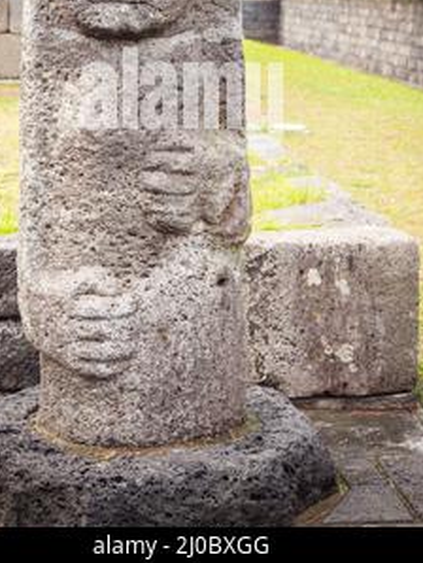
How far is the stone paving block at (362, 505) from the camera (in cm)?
332.8
